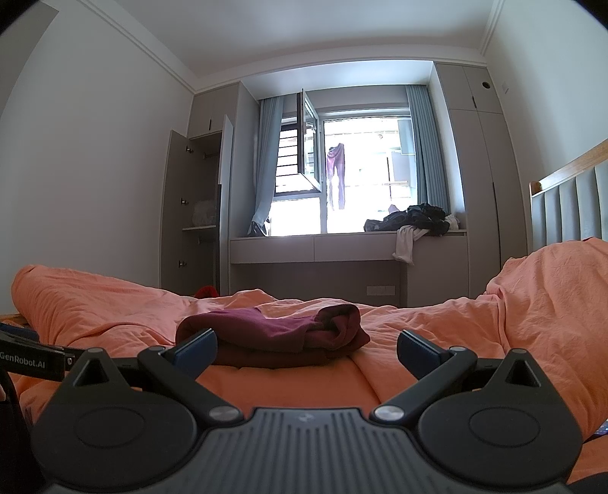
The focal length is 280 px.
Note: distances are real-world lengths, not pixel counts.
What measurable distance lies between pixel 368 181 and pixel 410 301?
157.8 cm

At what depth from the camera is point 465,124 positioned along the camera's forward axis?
71.78 inches

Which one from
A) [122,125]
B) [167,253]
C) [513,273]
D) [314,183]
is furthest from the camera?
[314,183]

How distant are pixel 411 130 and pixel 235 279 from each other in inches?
95.00

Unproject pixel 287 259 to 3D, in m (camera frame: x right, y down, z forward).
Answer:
(-0.156, -0.048, 2.128)

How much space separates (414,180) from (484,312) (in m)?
2.516

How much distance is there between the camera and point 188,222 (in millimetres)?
2463

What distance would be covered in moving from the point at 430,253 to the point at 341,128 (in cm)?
187.7

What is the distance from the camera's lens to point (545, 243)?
43.91 inches

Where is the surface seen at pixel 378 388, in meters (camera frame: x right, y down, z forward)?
(0.075, 0.131, 0.276)

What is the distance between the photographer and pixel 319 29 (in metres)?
1.813

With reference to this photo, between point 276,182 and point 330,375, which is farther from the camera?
point 276,182

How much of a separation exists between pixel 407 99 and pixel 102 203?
2.868 metres

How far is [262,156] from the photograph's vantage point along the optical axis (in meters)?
2.645

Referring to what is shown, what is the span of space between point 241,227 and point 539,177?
8.019ft

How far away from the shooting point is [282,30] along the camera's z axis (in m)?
1.819

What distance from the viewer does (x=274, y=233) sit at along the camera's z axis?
9.407ft

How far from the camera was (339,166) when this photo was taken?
305.3 centimetres

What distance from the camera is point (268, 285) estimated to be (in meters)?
2.660

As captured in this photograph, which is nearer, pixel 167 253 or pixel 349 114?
pixel 167 253

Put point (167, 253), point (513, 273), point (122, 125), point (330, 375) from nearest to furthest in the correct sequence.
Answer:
point (330, 375) < point (513, 273) < point (122, 125) < point (167, 253)

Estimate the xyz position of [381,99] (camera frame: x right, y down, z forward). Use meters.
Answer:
(0.754, -1.728, 2.501)

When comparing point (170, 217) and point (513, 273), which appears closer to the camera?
point (513, 273)
